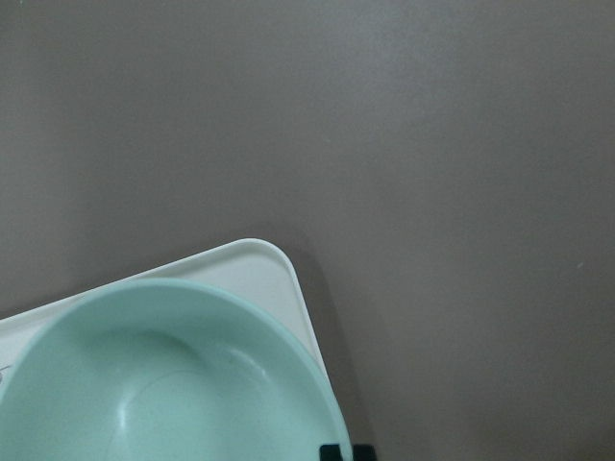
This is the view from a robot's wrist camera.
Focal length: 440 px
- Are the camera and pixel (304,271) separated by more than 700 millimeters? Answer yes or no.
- no
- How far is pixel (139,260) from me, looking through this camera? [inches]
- approx. 13.5 inches
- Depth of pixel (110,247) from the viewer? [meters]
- approx. 0.348 meters
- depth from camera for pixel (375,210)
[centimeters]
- approx. 31.5 centimeters
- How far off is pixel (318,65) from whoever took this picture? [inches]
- approx. 13.0 inches
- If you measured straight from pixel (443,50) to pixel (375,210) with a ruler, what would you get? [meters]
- approx. 0.123 meters
